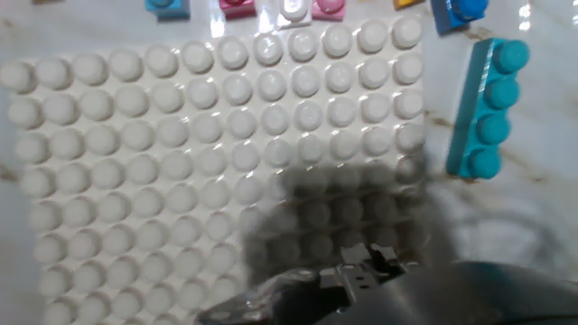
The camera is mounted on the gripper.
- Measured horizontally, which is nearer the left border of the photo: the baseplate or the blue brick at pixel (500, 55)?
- the baseplate
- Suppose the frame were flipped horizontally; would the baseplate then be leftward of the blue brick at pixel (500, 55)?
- no
